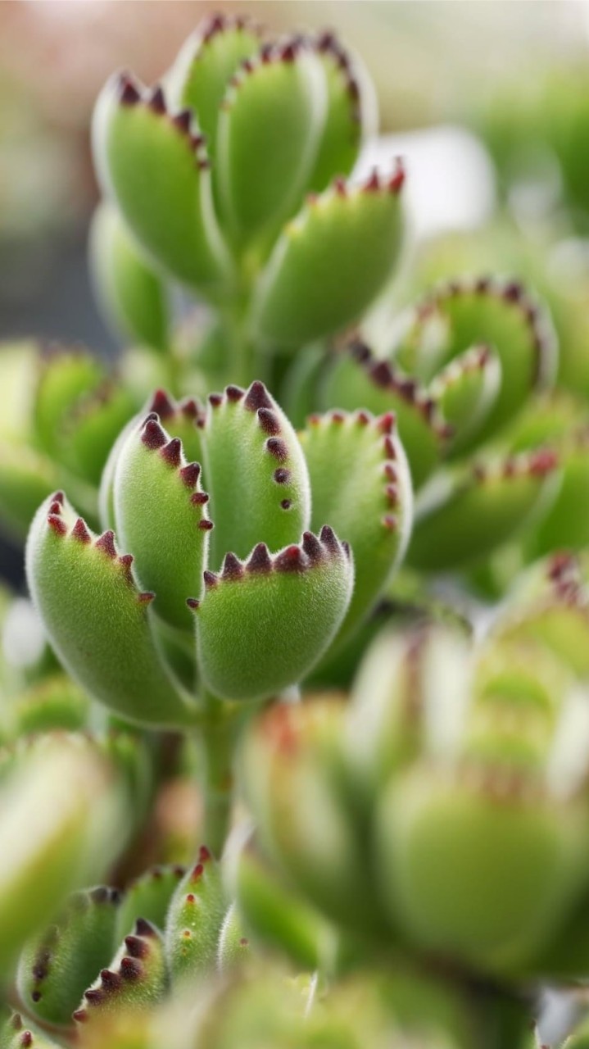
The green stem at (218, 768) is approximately 0.5 cm in width.
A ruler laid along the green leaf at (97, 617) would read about 3.6 cm.
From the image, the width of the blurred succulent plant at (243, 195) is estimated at 6.5 cm.
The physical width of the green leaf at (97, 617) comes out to 1.6 cm.
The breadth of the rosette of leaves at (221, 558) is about 6.1 cm.
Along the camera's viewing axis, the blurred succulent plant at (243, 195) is 33.5 cm out.
